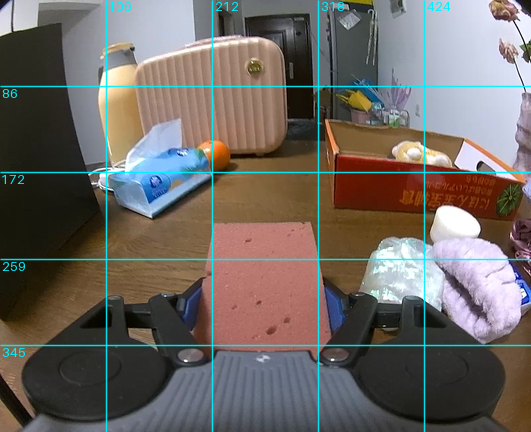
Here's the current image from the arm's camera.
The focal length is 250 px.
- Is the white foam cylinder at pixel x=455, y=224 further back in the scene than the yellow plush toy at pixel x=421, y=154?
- no
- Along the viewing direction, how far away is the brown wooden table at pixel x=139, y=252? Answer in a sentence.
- I'd say 25.6 cm.
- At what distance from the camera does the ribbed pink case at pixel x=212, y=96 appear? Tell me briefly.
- Roughly 41.7 cm.
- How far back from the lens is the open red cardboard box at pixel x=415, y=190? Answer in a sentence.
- The camera is 26.7 cm from the open red cardboard box at pixel x=415, y=190.
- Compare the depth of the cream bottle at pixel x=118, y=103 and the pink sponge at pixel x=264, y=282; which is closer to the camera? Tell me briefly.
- The pink sponge, it seems.
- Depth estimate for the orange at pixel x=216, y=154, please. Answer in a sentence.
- That's 41.1 cm.
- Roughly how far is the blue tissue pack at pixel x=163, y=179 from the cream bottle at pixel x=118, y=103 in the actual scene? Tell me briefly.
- ~32.3 cm
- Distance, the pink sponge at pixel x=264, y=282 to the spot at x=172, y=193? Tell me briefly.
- 25.1 cm
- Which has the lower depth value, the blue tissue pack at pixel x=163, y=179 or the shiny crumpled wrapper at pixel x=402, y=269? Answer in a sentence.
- The shiny crumpled wrapper is nearer.
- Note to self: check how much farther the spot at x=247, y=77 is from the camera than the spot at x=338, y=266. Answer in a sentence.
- The spot at x=247, y=77 is farther by 16.8 cm.
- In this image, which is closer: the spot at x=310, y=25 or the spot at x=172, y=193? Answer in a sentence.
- The spot at x=172, y=193 is closer.
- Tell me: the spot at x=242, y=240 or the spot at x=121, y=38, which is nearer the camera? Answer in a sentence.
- The nearer one is the spot at x=242, y=240.
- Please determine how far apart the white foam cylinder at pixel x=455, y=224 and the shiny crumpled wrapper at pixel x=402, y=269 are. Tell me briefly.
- Close to 13.5 cm.
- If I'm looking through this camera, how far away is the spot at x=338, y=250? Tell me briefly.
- Close to 24.2 cm.
